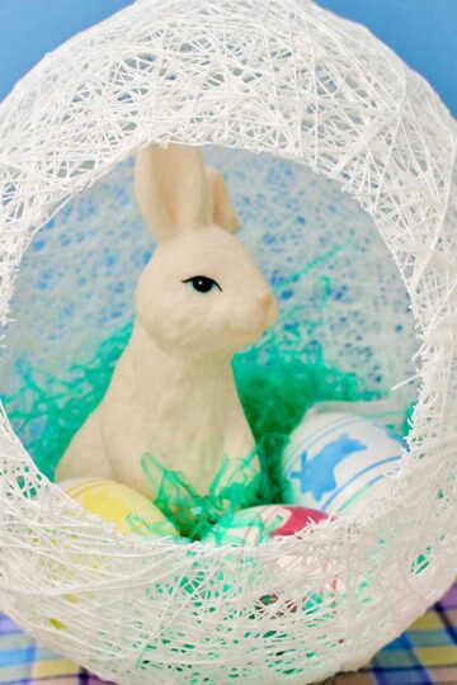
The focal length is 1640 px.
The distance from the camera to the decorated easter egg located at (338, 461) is 59.5 centimetres.
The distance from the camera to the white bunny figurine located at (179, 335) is 57.3 centimetres.
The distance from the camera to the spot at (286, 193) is 67.8 centimetres.
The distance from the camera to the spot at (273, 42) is 53.2 centimetres.
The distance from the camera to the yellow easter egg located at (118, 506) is 55.7 centimetres.
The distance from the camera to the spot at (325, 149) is 50.9 centimetres.
